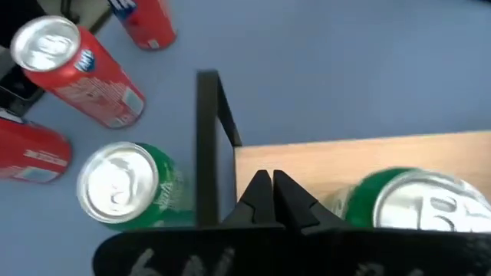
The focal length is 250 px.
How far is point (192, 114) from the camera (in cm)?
31.4
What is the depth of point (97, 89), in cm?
23.5
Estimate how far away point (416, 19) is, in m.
0.35
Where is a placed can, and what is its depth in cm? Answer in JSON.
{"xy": [404, 198], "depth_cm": 11.9}
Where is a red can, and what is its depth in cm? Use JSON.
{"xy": [36, 152], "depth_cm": 25.1}
